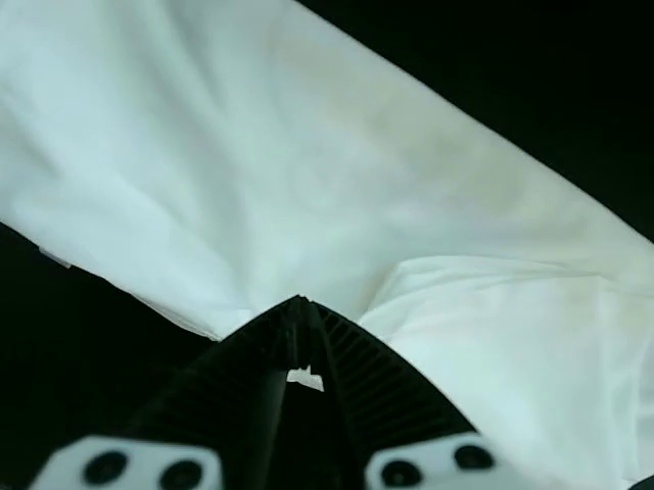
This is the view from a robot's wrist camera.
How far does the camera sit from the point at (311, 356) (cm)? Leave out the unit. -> 11.7
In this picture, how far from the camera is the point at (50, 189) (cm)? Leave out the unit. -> 20.4
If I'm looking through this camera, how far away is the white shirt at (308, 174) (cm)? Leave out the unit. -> 20.0
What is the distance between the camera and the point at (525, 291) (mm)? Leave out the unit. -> 205
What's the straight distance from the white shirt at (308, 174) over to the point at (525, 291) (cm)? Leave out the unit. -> 10.9
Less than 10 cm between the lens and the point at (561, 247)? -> No
